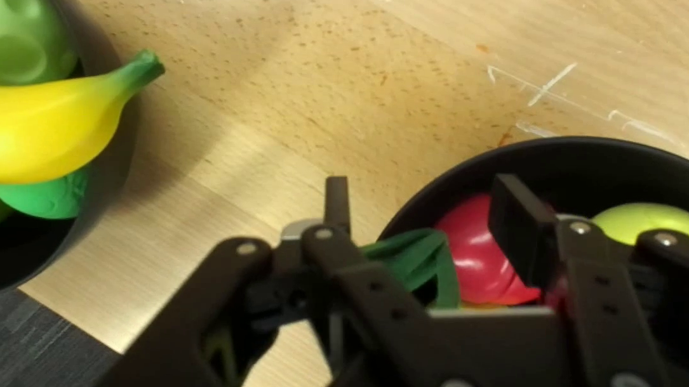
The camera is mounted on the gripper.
Question: Compute the norm of the vector from the banana near (23, 134) to the point at (37, 363). Tell me briefly.
Answer: Just about 55.1in.

Question: Compute the norm of the vector from the point at (14, 301) to the point at (276, 168). Tell me briefly.
Answer: Just about 53.9in.

Question: Compute the norm of the vector from the point at (247, 183) to the dark red fruit near (474, 243). Tell me briefly.
Answer: Just about 5.0in.

Question: Compute the norm of the vector from the point at (637, 386) to the point at (380, 48). Tell me briefly.
Answer: Just about 7.7in.

